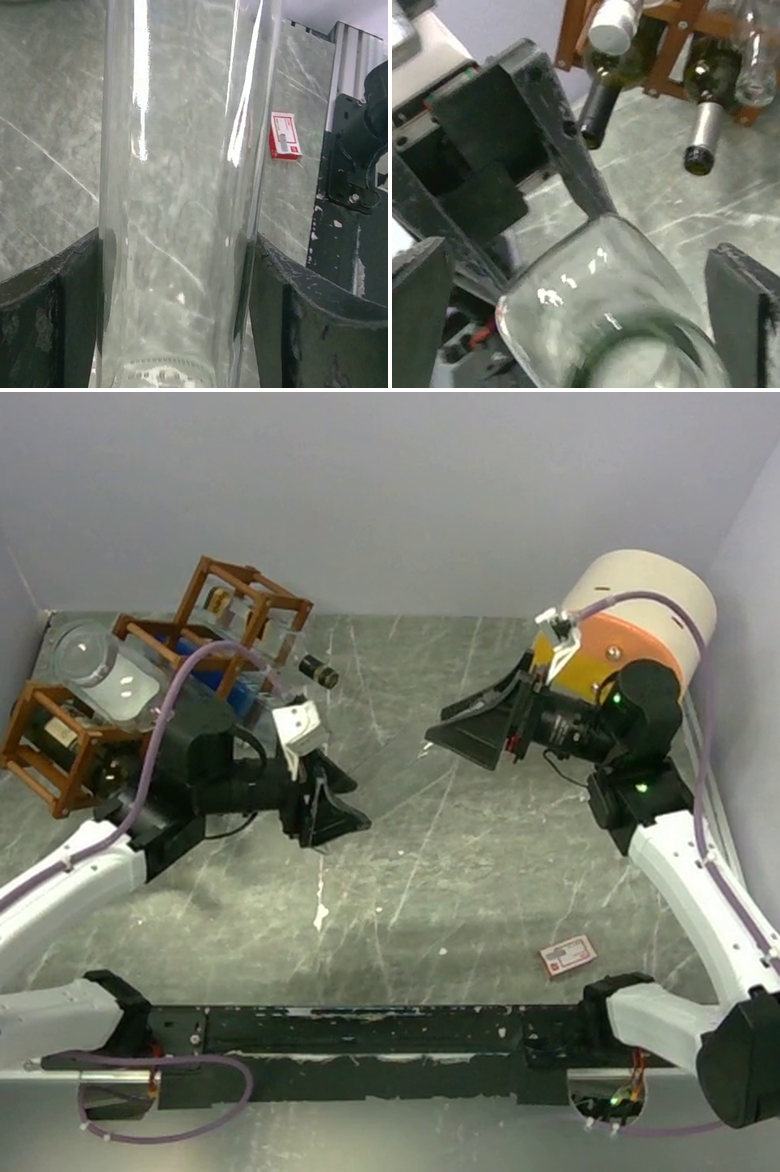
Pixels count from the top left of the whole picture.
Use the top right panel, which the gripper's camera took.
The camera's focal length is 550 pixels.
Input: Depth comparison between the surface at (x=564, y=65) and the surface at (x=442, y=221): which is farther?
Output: That's the surface at (x=564, y=65).
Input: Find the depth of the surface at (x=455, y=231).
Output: Roughly 270 millimetres from the viewpoint.
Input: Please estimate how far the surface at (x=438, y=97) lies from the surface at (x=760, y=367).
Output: 207 millimetres or so.
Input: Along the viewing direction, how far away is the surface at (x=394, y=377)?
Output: Approximately 106 millimetres.
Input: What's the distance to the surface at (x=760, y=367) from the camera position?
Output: Estimated at 94 millimetres.
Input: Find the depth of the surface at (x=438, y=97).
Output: It's 260 millimetres away.
